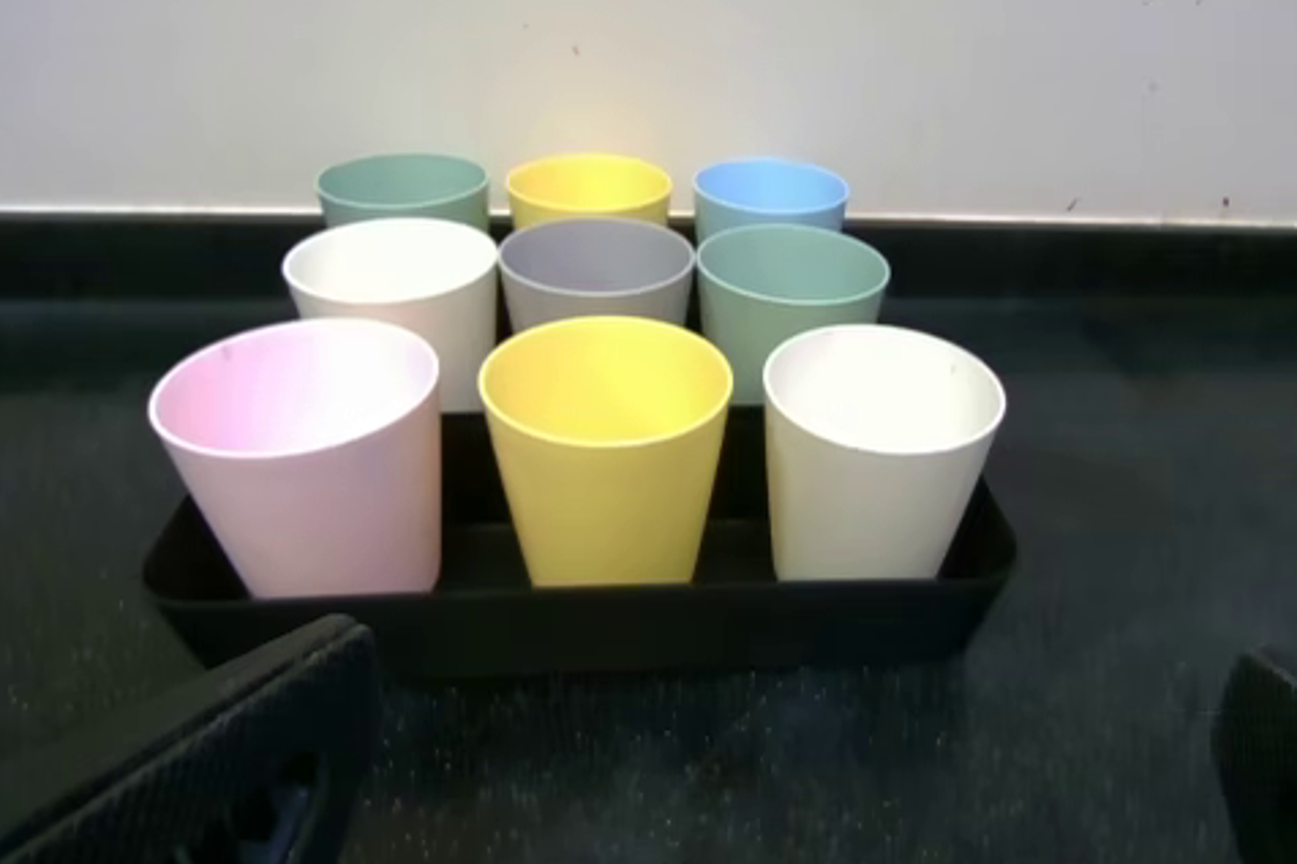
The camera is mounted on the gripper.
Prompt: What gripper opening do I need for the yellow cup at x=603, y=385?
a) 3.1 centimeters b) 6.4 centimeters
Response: b

